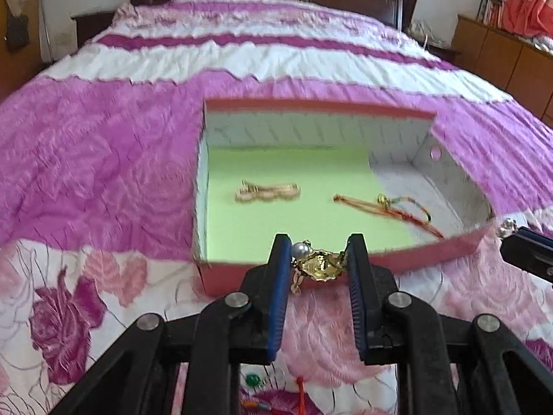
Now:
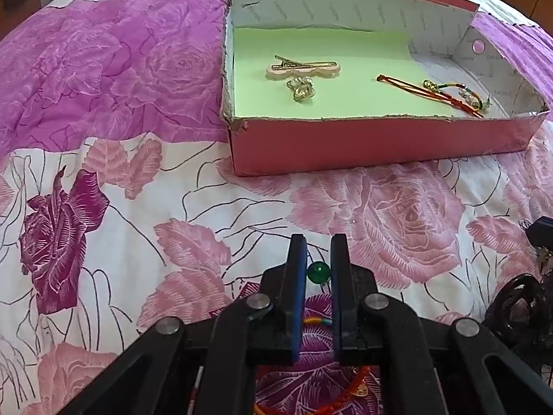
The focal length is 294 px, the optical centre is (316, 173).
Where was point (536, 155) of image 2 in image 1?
[484, 256]
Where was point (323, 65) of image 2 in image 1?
[285, 188]
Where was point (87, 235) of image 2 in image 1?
[90, 331]
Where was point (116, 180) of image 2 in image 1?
[111, 289]
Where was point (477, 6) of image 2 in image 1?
[434, 112]
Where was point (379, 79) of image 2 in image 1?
[335, 199]
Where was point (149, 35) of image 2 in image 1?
[136, 141]
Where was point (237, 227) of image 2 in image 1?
hidden
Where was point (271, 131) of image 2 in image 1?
[230, 270]
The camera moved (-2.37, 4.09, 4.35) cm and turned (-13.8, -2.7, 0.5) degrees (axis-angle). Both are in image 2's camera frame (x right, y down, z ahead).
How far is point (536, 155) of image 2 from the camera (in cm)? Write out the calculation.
Match in image 1: (484, 256)
Lens distortion: too large to triangulate
Depth ≈ 23.3 cm
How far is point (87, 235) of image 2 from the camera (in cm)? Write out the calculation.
Match in image 1: (90, 331)
Lens distortion: too large to triangulate
Depth ≈ 12.0 cm
